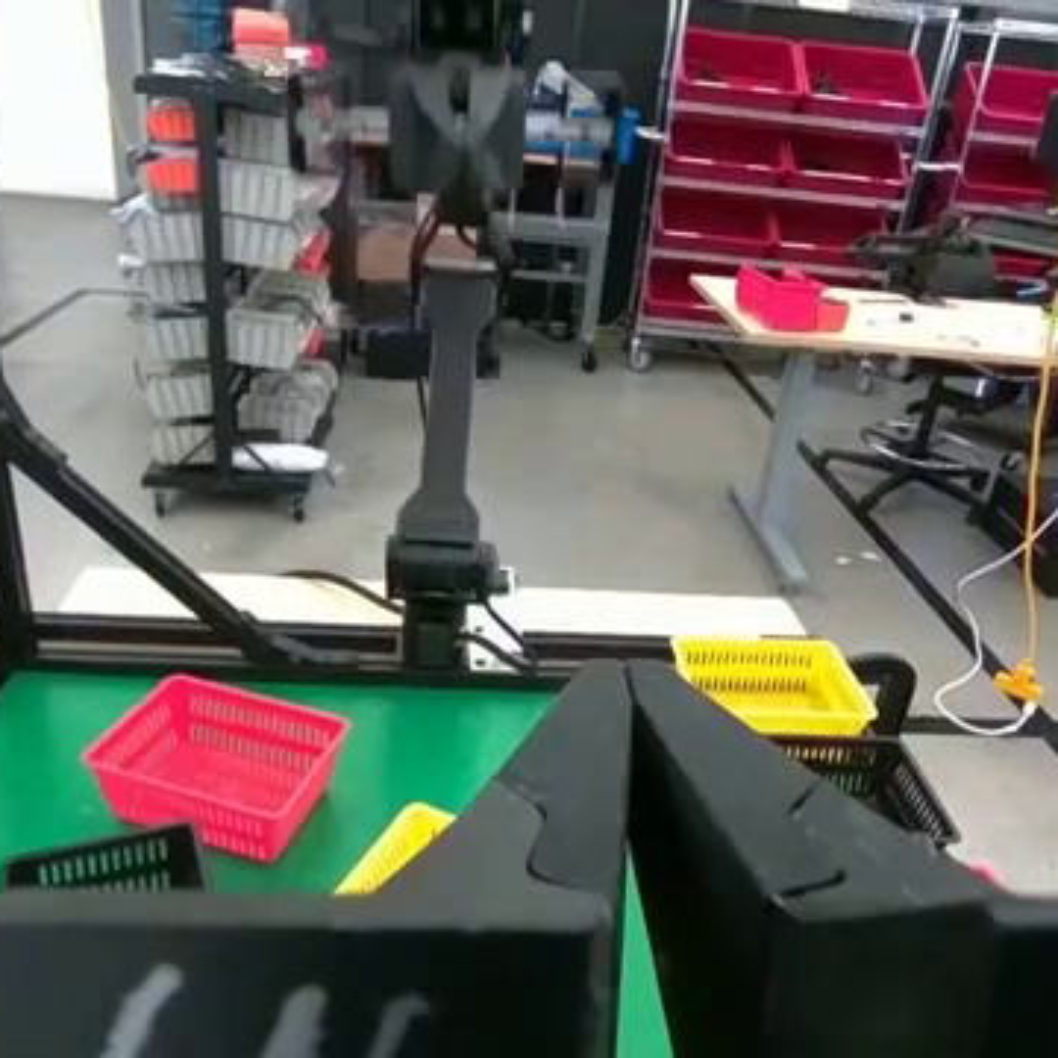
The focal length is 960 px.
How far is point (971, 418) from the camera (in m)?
3.802
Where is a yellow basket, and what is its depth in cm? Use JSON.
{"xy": [780, 680], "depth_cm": 83.4}
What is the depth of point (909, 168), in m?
4.026
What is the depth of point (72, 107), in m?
5.152
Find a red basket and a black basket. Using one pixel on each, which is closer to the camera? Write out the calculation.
Red basket: at (213, 762), depth: about 71.0 cm
Black basket: at (148, 862), depth: about 58.2 cm
Comparison: 58.2 < 71.0
Answer: black basket
